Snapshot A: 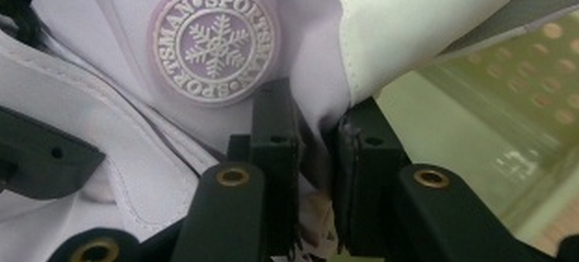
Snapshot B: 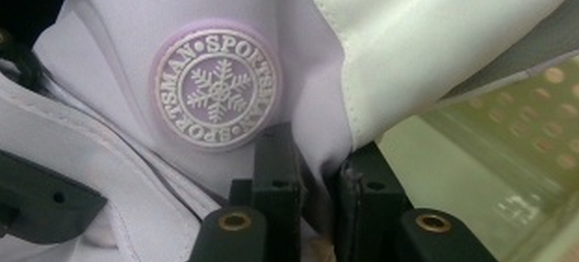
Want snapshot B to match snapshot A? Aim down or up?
Down.
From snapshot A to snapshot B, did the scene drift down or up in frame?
Down.
